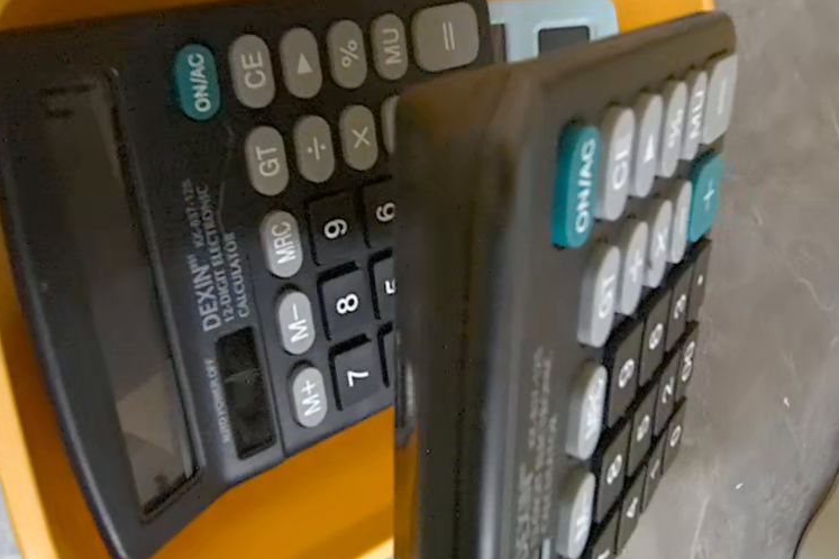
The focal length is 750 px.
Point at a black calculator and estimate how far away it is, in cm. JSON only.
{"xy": [190, 139], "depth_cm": 16.4}
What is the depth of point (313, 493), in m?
0.220
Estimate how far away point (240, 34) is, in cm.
16.6
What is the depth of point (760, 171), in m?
0.447
